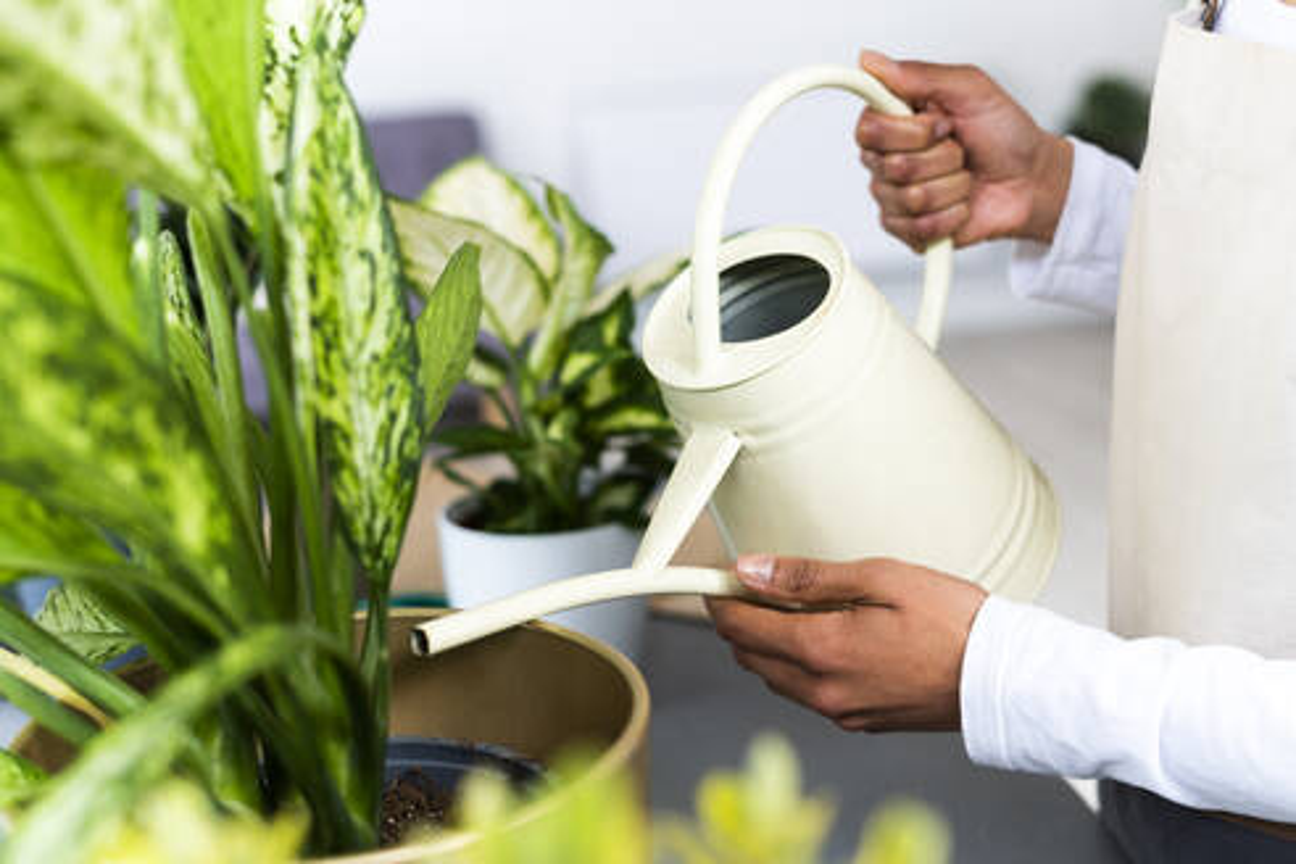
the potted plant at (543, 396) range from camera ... 1.4 metres.
